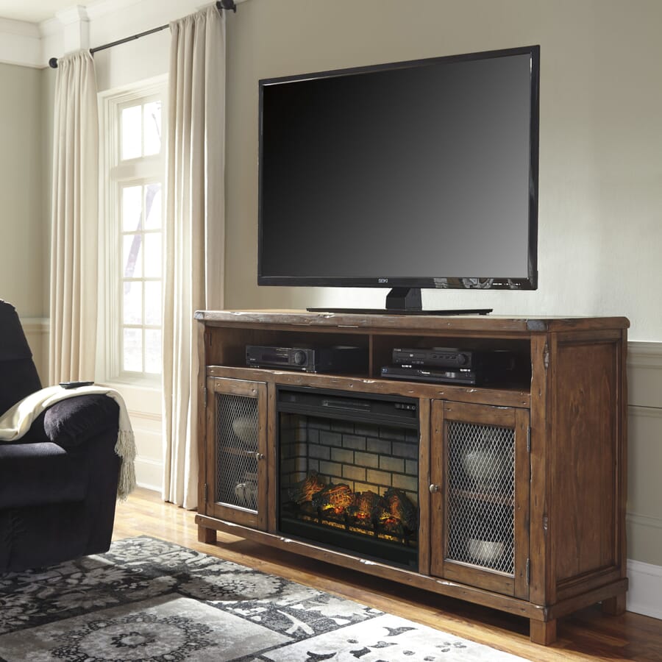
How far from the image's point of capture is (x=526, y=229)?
2896 mm

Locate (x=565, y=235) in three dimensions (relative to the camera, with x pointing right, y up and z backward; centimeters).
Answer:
(79, 33, -314)

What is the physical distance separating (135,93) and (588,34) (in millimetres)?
2822

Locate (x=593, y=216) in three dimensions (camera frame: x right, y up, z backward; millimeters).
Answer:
(868, 377, -3064)

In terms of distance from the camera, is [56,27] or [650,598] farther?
[56,27]

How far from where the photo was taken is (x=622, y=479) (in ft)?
9.55

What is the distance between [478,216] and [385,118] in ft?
1.71

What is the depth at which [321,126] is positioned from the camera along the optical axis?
11.3 feet

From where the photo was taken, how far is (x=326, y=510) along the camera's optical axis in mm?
3311

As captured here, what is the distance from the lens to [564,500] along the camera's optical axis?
8.87ft

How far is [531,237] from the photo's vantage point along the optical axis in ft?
9.43

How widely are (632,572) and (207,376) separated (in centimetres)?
172

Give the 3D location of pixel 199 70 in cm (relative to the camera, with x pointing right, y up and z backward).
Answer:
(-62, 122, -435)

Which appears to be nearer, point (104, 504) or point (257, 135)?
point (104, 504)

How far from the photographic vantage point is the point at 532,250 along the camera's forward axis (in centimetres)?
288

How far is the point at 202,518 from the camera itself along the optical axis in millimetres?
3734

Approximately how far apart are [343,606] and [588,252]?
140 cm

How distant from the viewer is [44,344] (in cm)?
573

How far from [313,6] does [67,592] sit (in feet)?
8.40

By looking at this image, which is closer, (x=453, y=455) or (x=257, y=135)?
(x=453, y=455)

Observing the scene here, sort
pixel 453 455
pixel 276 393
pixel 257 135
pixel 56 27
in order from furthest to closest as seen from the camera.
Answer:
pixel 56 27 → pixel 257 135 → pixel 276 393 → pixel 453 455

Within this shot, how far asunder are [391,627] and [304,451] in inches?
31.9

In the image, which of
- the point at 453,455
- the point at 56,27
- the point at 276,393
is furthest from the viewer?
the point at 56,27
